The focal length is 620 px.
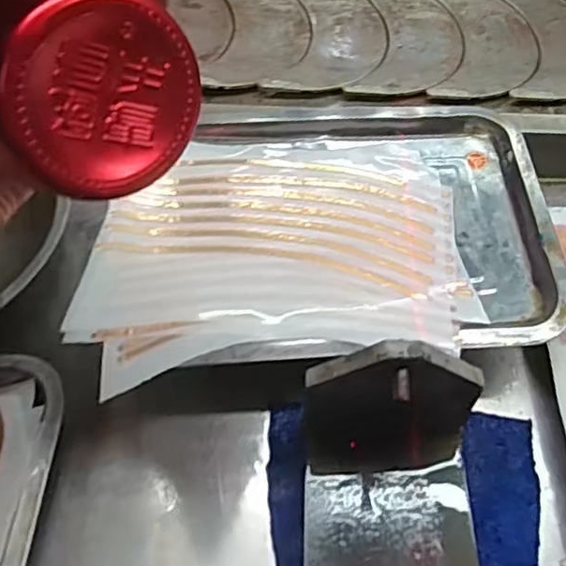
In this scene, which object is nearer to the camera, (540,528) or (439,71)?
(540,528)

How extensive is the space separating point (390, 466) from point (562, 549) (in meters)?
0.111

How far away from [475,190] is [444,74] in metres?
0.152

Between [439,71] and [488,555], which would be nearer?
[488,555]

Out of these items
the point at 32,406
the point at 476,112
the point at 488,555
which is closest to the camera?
the point at 488,555

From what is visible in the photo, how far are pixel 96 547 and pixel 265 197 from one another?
0.236 meters

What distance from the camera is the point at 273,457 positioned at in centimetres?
42.3

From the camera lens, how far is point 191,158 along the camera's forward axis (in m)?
0.467

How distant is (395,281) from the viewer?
1.384ft

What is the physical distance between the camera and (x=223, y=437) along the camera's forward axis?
17.30 inches

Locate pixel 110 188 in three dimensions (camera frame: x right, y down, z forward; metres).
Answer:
(-0.059, -0.034, 0.221)

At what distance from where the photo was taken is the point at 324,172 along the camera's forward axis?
467 millimetres

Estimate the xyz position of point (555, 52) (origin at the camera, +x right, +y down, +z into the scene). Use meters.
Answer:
(0.270, -0.227, 0.561)

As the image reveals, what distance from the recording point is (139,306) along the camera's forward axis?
0.417m

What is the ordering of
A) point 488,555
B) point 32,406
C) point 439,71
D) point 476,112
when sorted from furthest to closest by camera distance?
1. point 439,71
2. point 476,112
3. point 32,406
4. point 488,555

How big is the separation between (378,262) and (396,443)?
11.5 centimetres

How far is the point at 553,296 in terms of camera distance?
399mm

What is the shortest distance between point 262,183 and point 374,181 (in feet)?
0.276

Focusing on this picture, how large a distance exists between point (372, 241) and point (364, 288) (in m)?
0.038

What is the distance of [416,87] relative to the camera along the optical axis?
1.747 ft

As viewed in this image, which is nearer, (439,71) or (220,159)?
(220,159)

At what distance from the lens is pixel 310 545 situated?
1.281 ft

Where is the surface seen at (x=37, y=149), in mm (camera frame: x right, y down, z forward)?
(-76, -43, 200)
